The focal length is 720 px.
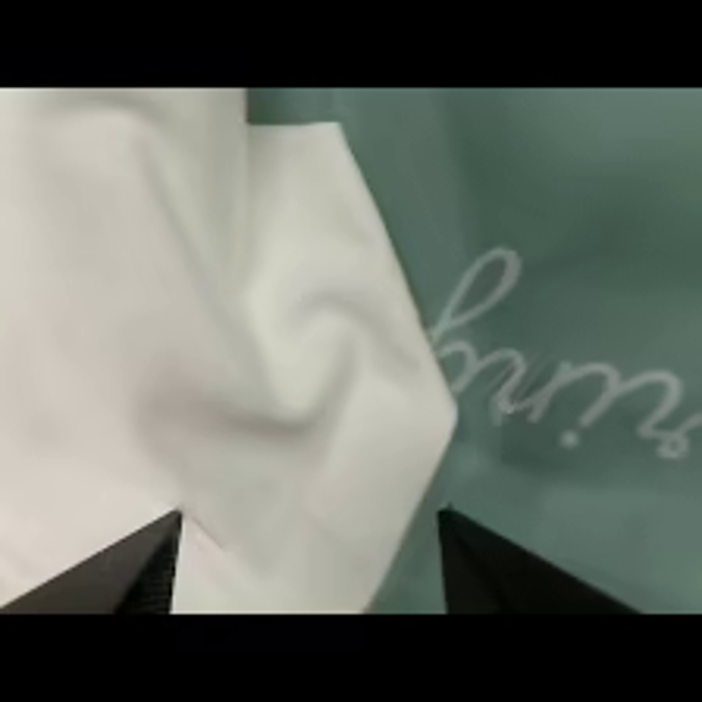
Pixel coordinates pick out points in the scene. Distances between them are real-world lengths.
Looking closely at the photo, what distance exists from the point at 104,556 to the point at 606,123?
12.9 cm

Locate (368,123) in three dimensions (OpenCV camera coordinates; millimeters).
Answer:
(13, -54, 146)

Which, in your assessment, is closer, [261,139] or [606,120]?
[606,120]

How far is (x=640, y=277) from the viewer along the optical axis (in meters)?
0.126

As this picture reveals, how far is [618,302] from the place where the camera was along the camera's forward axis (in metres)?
0.130

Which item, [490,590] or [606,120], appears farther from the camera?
[490,590]

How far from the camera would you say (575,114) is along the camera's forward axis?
12.0 centimetres

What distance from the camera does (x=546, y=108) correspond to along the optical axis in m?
0.122

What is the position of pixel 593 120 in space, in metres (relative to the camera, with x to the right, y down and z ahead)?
(0.048, -0.045, 0.119)

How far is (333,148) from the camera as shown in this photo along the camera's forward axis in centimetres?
15.5

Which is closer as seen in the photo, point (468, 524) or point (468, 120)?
point (468, 120)

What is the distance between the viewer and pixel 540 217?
132 millimetres

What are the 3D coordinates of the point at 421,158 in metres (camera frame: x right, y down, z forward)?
(0.023, -0.046, 0.142)

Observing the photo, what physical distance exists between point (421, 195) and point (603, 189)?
3.6 cm

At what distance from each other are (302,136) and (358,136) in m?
0.015

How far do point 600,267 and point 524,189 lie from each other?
0.77 inches

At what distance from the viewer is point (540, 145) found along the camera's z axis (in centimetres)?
12.6

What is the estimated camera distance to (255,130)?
0.163 m

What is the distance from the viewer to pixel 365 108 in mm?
145
